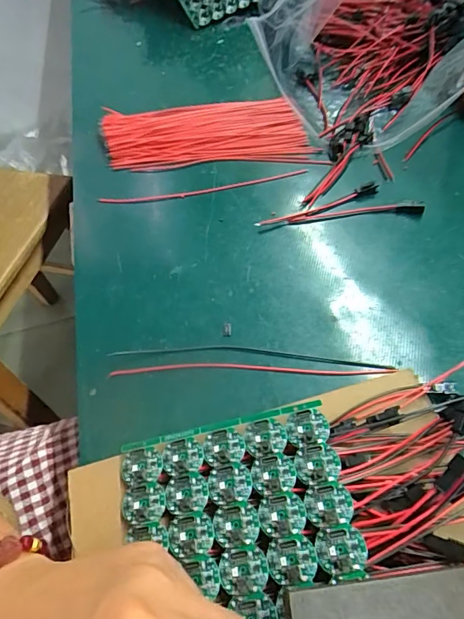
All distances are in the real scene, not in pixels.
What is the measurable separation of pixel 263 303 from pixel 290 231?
7.0cm

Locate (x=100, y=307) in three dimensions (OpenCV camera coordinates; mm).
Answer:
(-92, -2, 308)

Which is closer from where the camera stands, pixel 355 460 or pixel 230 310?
pixel 355 460

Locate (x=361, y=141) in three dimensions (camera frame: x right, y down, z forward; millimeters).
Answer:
(112, -144, 380)

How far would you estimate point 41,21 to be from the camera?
1255mm

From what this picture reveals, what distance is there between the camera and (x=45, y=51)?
4.396 feet

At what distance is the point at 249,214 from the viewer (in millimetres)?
344

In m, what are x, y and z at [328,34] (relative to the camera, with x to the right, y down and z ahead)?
(0.097, -0.275, 0.442)

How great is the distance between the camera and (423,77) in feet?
1.34

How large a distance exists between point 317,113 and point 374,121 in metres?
0.05

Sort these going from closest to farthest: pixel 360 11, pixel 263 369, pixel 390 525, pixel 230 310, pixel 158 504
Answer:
pixel 390 525
pixel 158 504
pixel 263 369
pixel 230 310
pixel 360 11

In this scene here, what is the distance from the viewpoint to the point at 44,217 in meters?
0.68

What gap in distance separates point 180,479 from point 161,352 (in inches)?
3.34

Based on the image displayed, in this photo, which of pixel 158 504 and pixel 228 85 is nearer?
pixel 158 504

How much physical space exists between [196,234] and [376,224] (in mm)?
137

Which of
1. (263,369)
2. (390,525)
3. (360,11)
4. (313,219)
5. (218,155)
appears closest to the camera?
(390,525)

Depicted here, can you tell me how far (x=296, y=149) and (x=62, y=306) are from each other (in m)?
0.98

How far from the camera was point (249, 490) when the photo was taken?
215 mm

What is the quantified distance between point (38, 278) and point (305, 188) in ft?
3.22

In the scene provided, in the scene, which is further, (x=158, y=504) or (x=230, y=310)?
(x=230, y=310)

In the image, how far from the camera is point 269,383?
0.873 feet

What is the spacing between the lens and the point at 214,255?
324 mm

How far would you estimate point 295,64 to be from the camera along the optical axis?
0.45m
